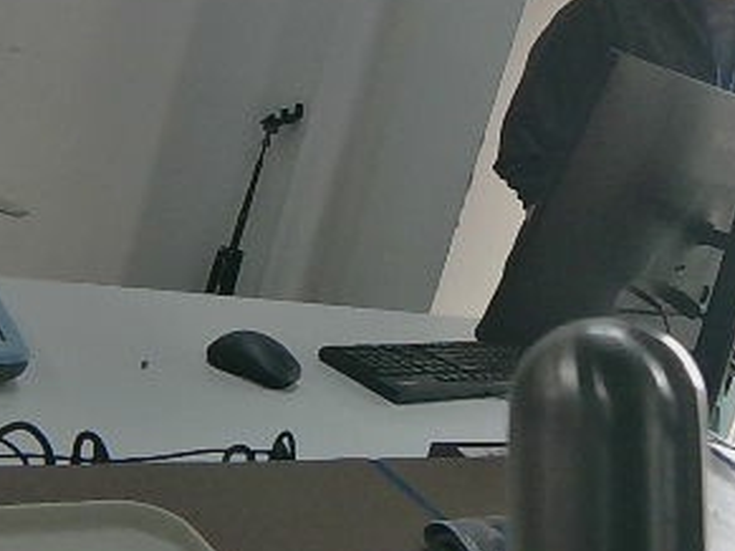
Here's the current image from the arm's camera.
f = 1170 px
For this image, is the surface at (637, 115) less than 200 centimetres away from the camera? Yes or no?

yes

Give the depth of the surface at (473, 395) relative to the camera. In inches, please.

58.0 inches

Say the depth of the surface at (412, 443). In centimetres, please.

126.1 centimetres

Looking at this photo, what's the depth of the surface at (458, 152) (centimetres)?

255.8 centimetres

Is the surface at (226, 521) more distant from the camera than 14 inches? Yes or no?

yes

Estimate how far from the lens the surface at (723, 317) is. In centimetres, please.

127.8 centimetres

